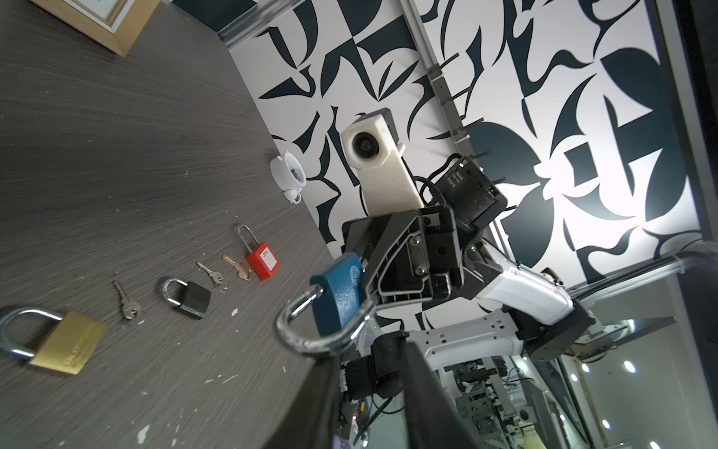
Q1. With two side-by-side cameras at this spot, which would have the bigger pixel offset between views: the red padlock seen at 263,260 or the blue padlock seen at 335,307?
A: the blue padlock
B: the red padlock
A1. A

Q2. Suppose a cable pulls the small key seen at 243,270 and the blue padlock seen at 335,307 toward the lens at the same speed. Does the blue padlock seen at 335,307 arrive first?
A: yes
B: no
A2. A

